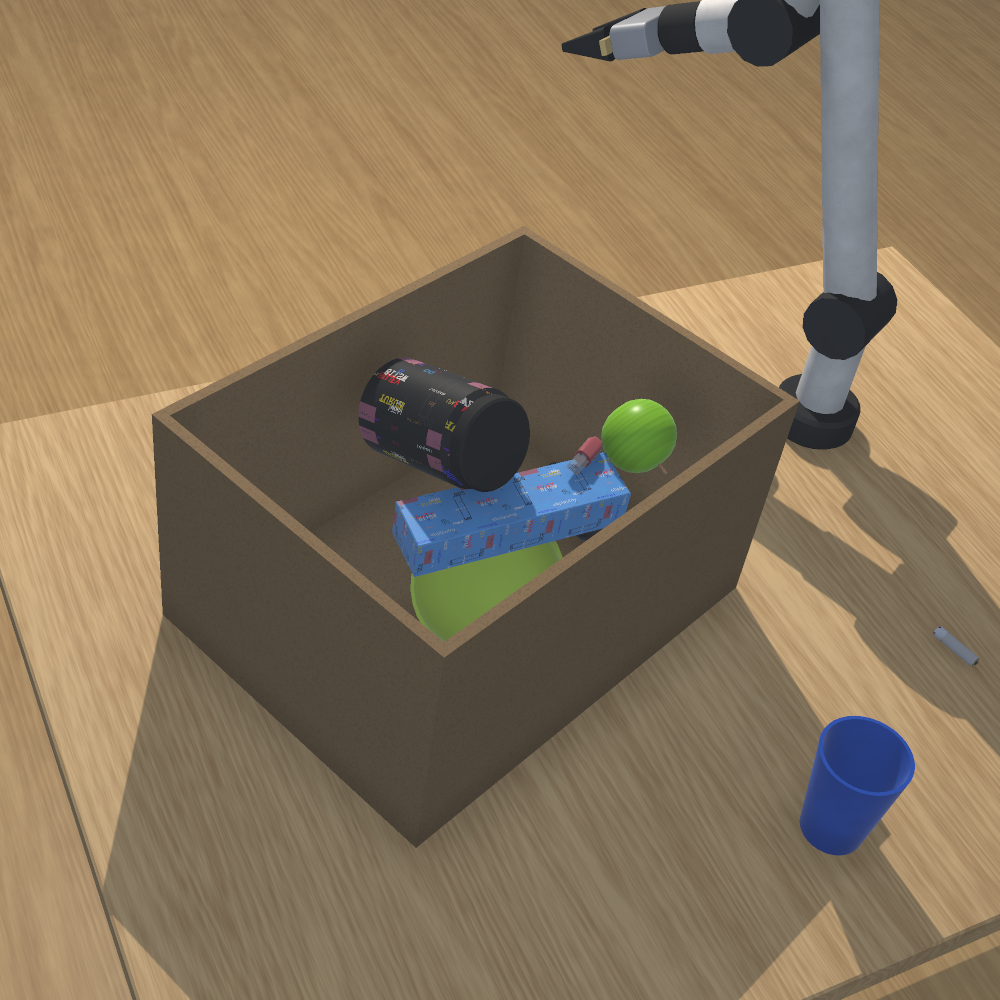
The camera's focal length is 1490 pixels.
What's the depth to the box at (508, 515)? Answer in meters. Digits only.
Answer:
1.17
How far from the camera would you say the battery at (956, 646) is? Answer in meters. Digits only.
Answer:
1.30
Quick one: the plug at (585, 455) or pixel (98, 394), which is farther out from the camera?
Answer:
pixel (98, 394)
From where the camera sits, does pixel (721, 334) lie nearer than pixel (380, 783)? (yes/no)
Answer:
no
For the log: distance between the jar at (444, 424) and the battery at (956, 646)? Answer in meters. Digits only.
Answer:
0.50
